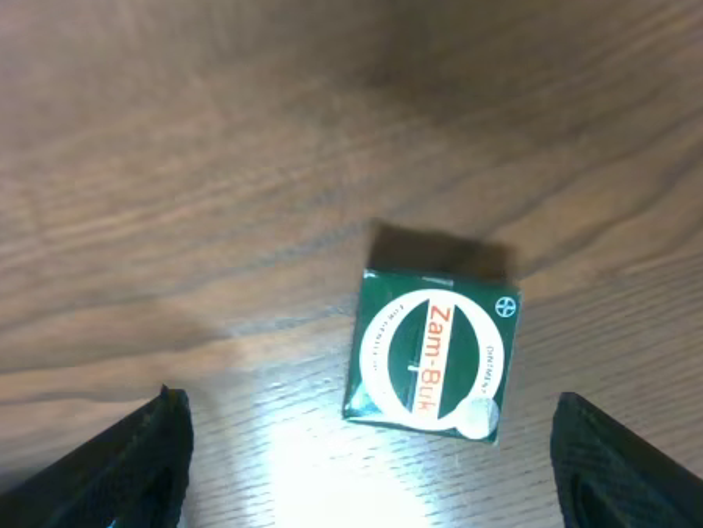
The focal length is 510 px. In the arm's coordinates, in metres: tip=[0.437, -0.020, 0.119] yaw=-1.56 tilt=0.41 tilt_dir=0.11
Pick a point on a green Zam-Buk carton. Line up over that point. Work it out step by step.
Green Zam-Buk carton: at (433, 356)
Going straight down, the gripper lands at: (382, 330)
Gap right in the picture ≈ 0.020 m
Gap up in the picture ≈ -0.011 m
Picture right, in the arm's axes = (cos(yaw), sin(yaw)) = (cos(-1.56), sin(-1.56)) = (0.011, -1.000)
Picture up, in the arm's axes = (-sin(yaw), cos(yaw)) = (1.000, 0.011)
Move = gap right * picture right + gap up * picture up = 0.020 * (0.011, -1.000) + (-0.011) * (1.000, 0.011) = (-0.011, -0.020) m
New position = tip + move = (0.437, -0.020) + (-0.011, -0.020) = (0.426, -0.040) m
Length of the move = sqrt((-0.011)^2 + (-0.020)^2) = 0.023 m
Lined up before moving (within 0.02 m)? 0.023 >= 0.02, so no
